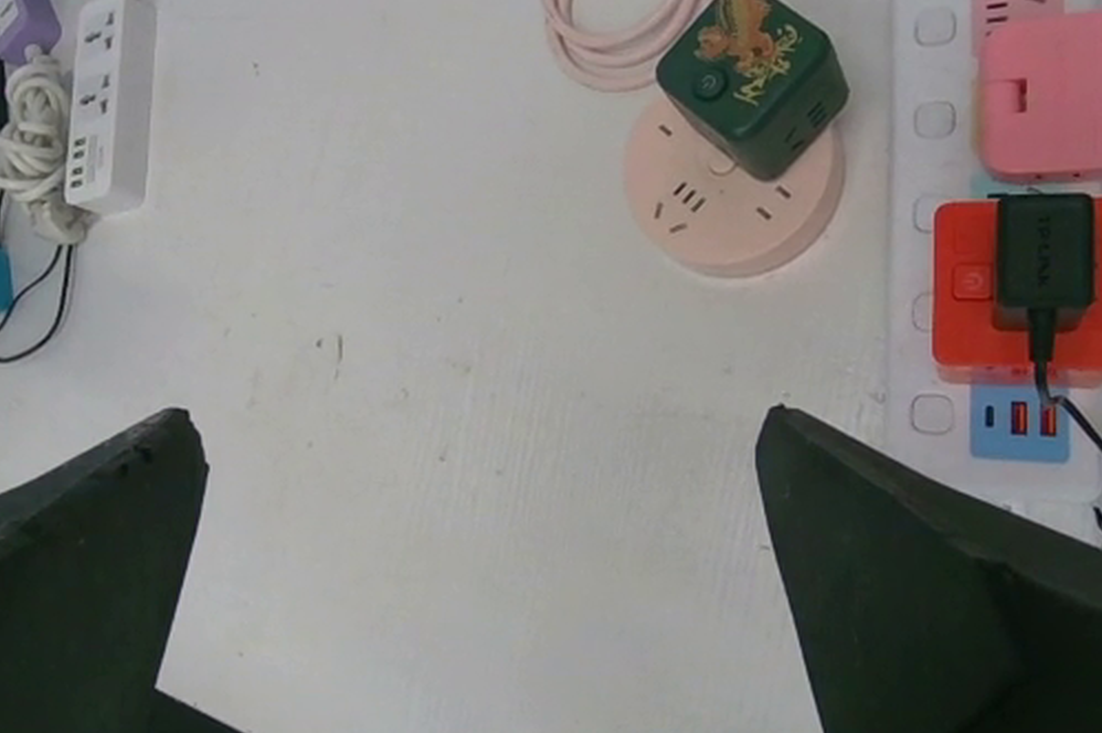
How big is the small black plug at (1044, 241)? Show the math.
Real size ≈ 3.4 cm
Edges: (1044, 195), (1044, 312)
Apparent size = 312 − 195 = 117 px
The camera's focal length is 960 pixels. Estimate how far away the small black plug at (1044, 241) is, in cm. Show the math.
Distance from the camera = focal length × real size ÷ apparent size = 960 × 3.4 ÷ 117 = 27.9 cm
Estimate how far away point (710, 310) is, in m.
0.460
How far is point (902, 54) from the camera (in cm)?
40.9
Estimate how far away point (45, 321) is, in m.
0.707
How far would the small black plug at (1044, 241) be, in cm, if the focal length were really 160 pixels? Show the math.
Distance from the camera = focal length × real size ÷ apparent size = 160 × 3.4 ÷ 117 = 4.6 cm
